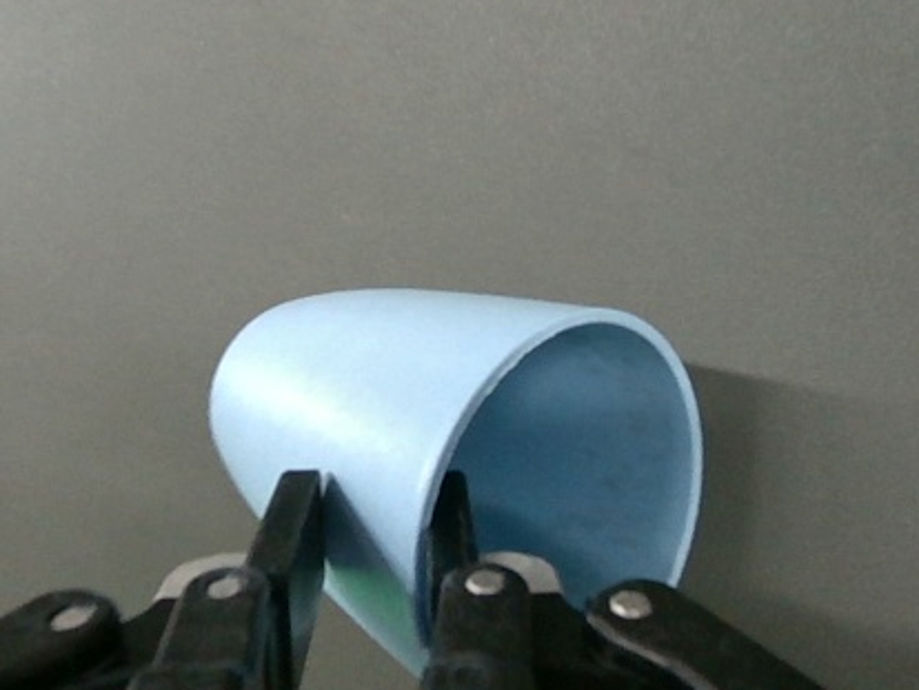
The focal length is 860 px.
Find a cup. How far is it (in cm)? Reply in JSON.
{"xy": [380, 402], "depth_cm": 15.1}
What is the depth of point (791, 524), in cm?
19.4
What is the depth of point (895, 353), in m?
0.184
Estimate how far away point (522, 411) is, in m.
0.200
